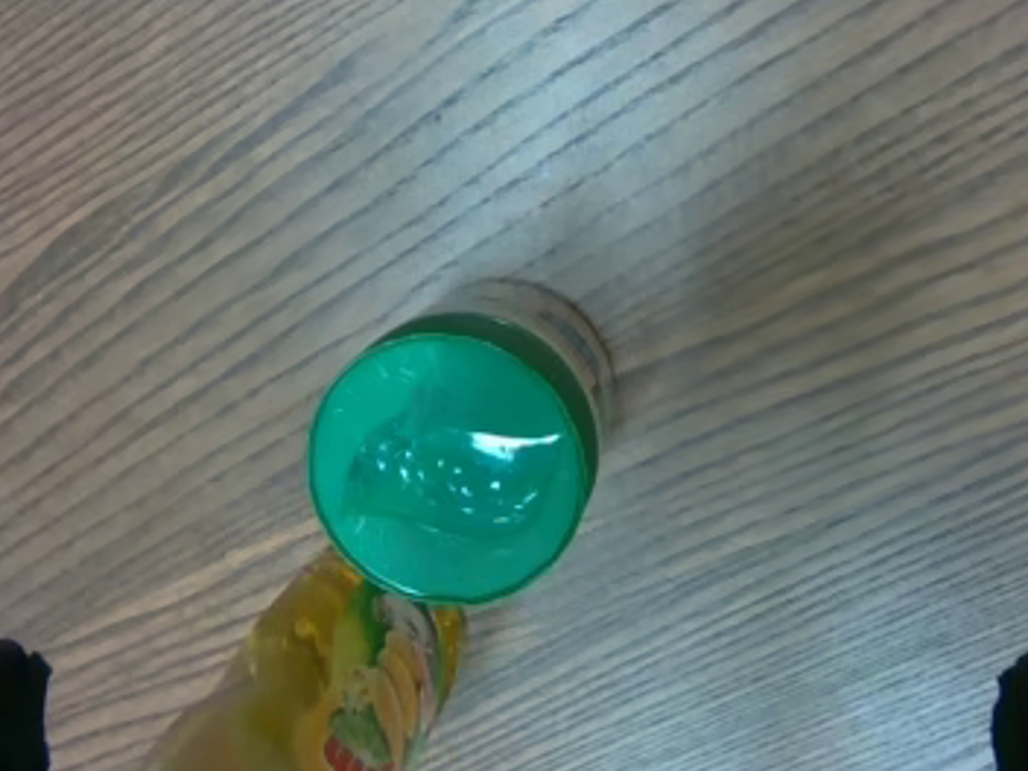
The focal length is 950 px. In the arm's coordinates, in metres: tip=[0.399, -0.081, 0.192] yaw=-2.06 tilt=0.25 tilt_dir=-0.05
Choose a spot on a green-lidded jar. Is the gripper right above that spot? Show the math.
Green-lidded jar: at (465, 413)
Spot straight below the gripper: (616, 332)
Gap right in the image ≈ -0.030 m
Gap up in the image ≈ -0.003 m
Image right, in the arm's axes = (cos(yaw), sin(yaw)) = (cos(-2.06), sin(-2.06)) = (-0.470, -0.883)
Image up, in the arm's axes = (-sin(yaw), cos(yaw)) = (0.883, -0.470)
Move = gap right * image right + gap up * image up = -0.030 * (-0.470, -0.883) + (-0.003) * (0.883, -0.470) = (0.011, 0.028) m
New position = tip + move = (0.399, -0.081) + (0.011, 0.028) = (0.410, -0.053) m
Distance to move = sqrt(0.011^2 + 0.028^2) = 0.030 m
Lined up (within 0.02 m)? 0.030 >= 0.02, so no
